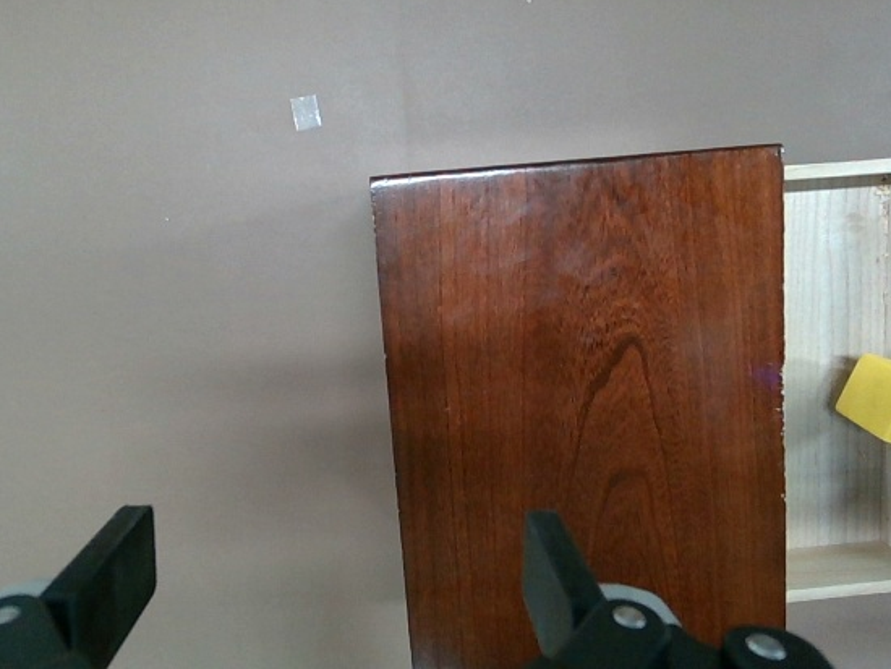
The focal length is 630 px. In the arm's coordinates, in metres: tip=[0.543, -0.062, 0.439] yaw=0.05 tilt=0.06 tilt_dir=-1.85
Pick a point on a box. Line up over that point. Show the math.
Box: at (587, 410)
Spot straight below the gripper: (379, 285)
Error right in the picture ≈ 0.136 m
Error up in the picture ≈ -0.054 m
Picture right, in the arm's axes = (cos(yaw), sin(yaw)) = (cos(0.05), sin(0.05)) = (0.999, 0.050)
Picture up, in the arm's axes = (-sin(yaw), cos(yaw)) = (-0.050, 0.999)
Move = error right * picture right + error up * picture up = 0.136 * (0.999, 0.050) + (-0.054) * (-0.050, 0.999) = (0.139, -0.047) m
Goal = tip + move = (0.543, -0.062) + (0.139, -0.047) = (0.682, -0.109) m
Length of the move = sqrt(0.139^2 + (-0.047)^2) = 0.147 m
Already lined up (within 0.02 m)? 0.147 >= 0.02, so no
